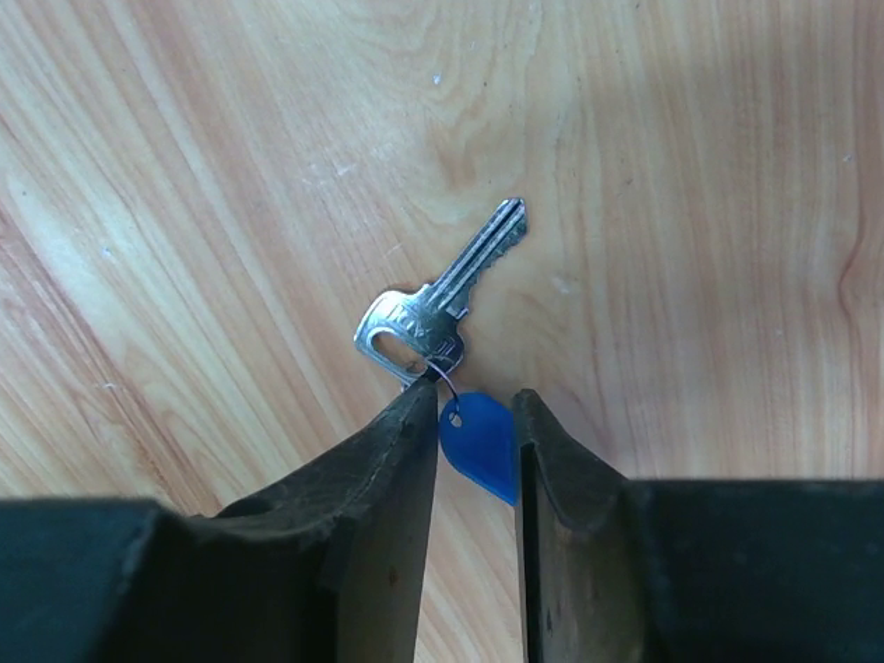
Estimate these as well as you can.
In image coordinates, the gripper lies on the following side of the small silvery metal key: right.
Along the image's vertical axis, the blue plastic key tag is displaced from the small silvery metal key in this direction: down.
